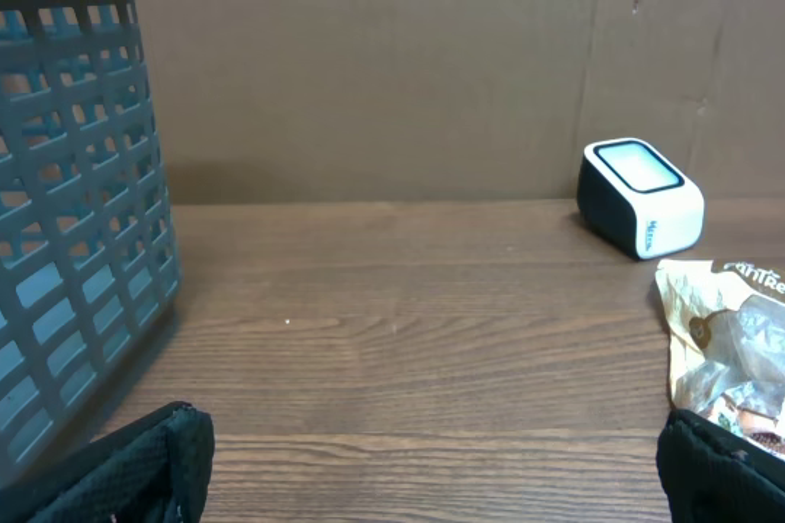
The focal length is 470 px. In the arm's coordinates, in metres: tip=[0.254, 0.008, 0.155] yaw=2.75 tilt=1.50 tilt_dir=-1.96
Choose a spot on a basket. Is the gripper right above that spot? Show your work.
Basket: pixel (71, 268)
Where the gripper would land: below the image
Error right in the image ≈ -0.195 m
Error up in the image ≈ 0.153 m
Image right, in the arm's axes = (cos(yaw), sin(yaw)) = (cos(2.75), sin(2.75)) = (-0.924, 0.382)
Image up, in the arm's axes = (-sin(yaw), cos(yaw)) = (-0.382, -0.924)
Move = error right × image right + error up × image up = -0.195 × (-0.924, 0.382) + 0.153 × (-0.382, -0.924) = (0.122, -0.216) m
New position = tip + move = (0.254, 0.008) + (0.122, -0.216) = (0.376, -0.208) m
Length of the move = √(0.122² + (-0.216)²) = 0.248 m
Lined up (within 0.02 m)? 0.248 ≥ 0.02, so no
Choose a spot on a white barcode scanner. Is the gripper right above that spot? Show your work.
White barcode scanner: pixel (640, 201)
Where the gripper would land: below the image
Error right in the image ≈ 0.204 m
Error up in the image ≈ 0.361 m
Image right, in the arm's axes = (cos(yaw), sin(yaw)) = (cos(2.75), sin(2.75)) = (-0.924, 0.382)
Image up, in the arm's axes = (-sin(yaw), cos(yaw)) = (-0.382, -0.924)
Move = error right × image right + error up × image up = 0.204 × (-0.924, 0.382) + 0.361 × (-0.382, -0.924) = (-0.326, -0.256) m
New position = tip + move = (0.254, 0.008) + (-0.326, -0.256) = (-0.072, -0.248) m
Length of the move = √((-0.326)² + (-0.256)²) = 0.415 m
Lined up (within 0.02 m)? 0.415 ≥ 0.02, so no
